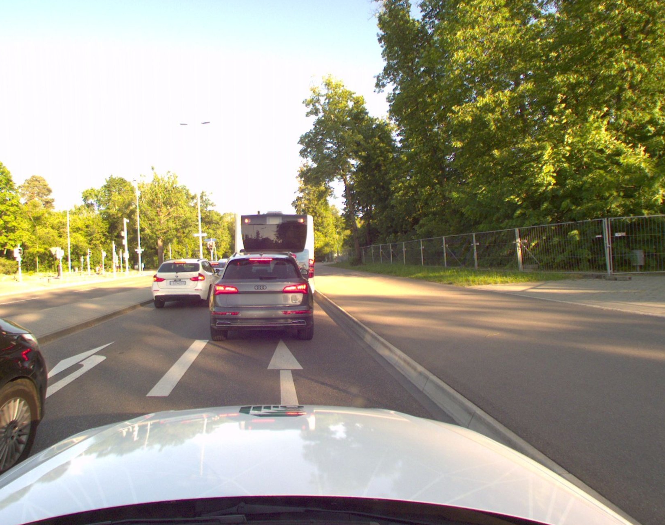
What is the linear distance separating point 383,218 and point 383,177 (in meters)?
4.19

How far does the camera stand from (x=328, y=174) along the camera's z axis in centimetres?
3774

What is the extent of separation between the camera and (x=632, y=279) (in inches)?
554

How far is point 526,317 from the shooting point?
8.22m

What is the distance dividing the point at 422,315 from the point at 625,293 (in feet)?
18.8

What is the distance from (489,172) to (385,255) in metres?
20.8

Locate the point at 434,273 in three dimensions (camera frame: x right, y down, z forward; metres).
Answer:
(4.68, 0.48, 20.05)

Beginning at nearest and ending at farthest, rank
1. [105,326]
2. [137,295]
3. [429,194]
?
[105,326], [137,295], [429,194]

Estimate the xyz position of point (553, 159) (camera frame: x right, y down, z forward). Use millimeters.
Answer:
(8790, -4174, 17905)

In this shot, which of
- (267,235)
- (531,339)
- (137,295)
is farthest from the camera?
(137,295)

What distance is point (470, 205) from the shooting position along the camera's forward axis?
22.1 m

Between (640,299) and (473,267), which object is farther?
(473,267)

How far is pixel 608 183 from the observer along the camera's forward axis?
16253 millimetres

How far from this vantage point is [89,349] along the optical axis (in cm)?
625

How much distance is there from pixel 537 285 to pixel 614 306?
4.91 metres

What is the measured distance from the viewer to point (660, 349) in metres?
5.62

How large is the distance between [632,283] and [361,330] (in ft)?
30.8

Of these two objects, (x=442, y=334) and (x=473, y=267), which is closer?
(x=442, y=334)

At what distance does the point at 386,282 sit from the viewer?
59.1 feet

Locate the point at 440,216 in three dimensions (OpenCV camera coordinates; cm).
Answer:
(704, -309, 2842)

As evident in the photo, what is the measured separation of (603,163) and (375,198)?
2334 centimetres

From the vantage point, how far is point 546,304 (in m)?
9.83

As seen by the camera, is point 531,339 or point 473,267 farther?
point 473,267
